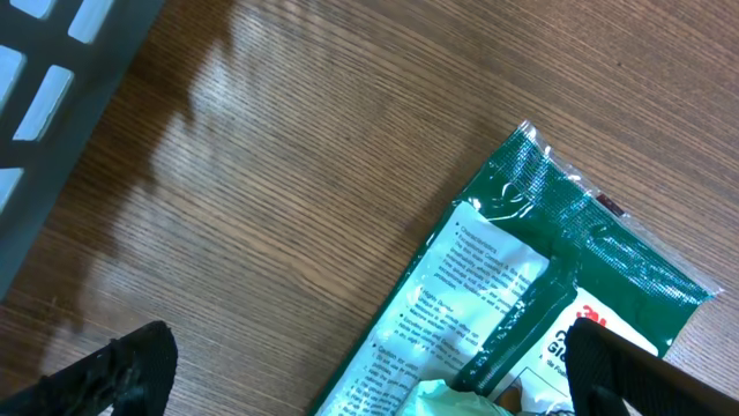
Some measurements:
In gripper-forward terms, how far away is the green packet at (521, 312) from the tips?
[1] 0.067 m
[2] 0.036 m
[1]
pointing line of jaws within 0.047 m of the green packet at (521, 312)
[1] No
[2] Yes
[1]
